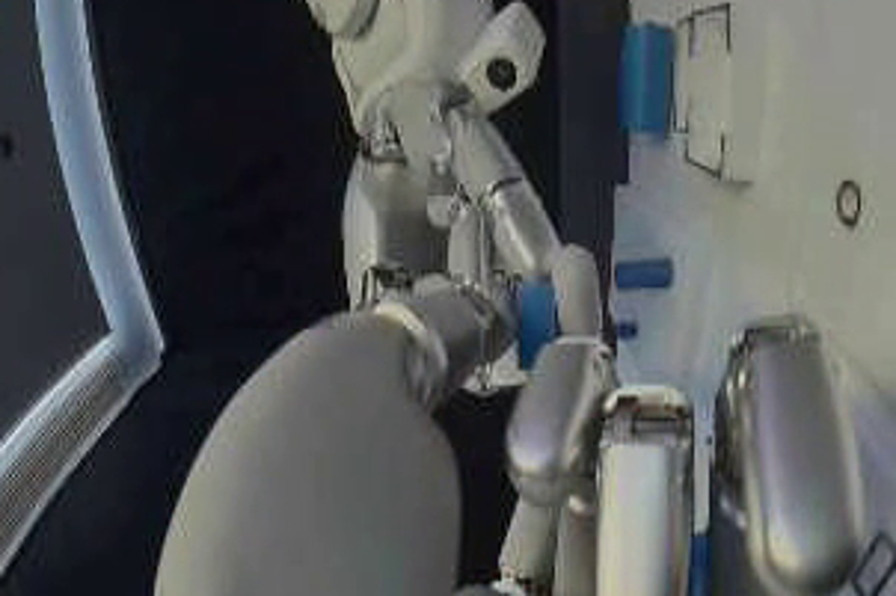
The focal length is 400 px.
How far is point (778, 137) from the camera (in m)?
0.14
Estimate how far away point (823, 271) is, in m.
0.12
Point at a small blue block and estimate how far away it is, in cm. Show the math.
Position in the image: (645, 75)
Edge pixels: (646, 25), (646, 134)
Span in pixels = 134 - 25 = 109 px
Physical span ~ 5.8 cm
Distance from the camera = focal length * physical span / span in pixels = 400 * 5.8 / 109 = 21.3 cm
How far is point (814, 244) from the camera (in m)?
0.12
